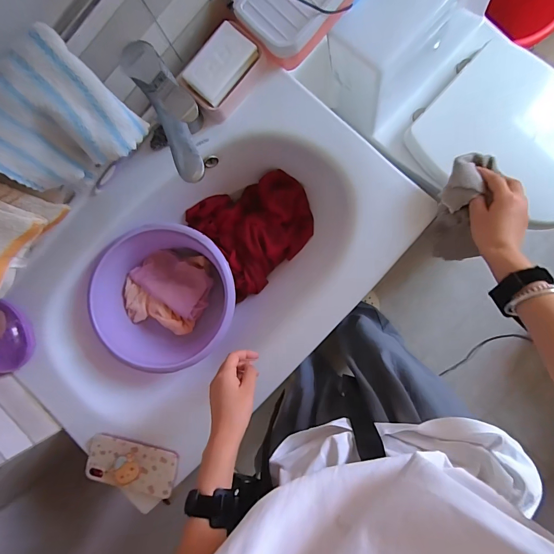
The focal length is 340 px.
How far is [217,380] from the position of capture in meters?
0.466

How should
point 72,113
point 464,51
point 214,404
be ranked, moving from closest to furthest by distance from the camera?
1. point 72,113
2. point 214,404
3. point 464,51

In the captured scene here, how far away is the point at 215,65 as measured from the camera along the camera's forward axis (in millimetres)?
521

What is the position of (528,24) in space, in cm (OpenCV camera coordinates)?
(80.7, -81.0, 110.7)

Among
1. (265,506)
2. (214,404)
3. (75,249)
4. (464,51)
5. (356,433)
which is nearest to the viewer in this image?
(265,506)

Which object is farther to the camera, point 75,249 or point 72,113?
point 75,249

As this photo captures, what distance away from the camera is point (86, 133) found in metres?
0.374

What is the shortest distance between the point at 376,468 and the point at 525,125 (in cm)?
101.4

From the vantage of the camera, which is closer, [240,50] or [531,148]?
[240,50]

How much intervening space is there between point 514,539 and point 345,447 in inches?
9.00

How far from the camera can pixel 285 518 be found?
28.3cm

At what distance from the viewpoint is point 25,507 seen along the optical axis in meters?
0.743

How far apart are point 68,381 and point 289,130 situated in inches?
23.16

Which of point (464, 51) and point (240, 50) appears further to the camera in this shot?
point (464, 51)

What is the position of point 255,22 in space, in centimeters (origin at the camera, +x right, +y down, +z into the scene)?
(-3.1, -37.4, 50.7)

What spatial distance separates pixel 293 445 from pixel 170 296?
0.358 metres

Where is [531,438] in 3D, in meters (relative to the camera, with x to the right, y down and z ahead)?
(0.835, 0.528, 1.129)

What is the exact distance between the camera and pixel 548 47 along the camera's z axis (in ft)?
4.265

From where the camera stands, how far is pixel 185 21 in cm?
51.3

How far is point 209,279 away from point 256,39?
0.404 meters

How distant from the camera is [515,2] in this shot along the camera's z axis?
3.716 ft

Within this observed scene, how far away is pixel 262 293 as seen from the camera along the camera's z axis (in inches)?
26.47

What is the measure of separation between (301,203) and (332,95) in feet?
1.419
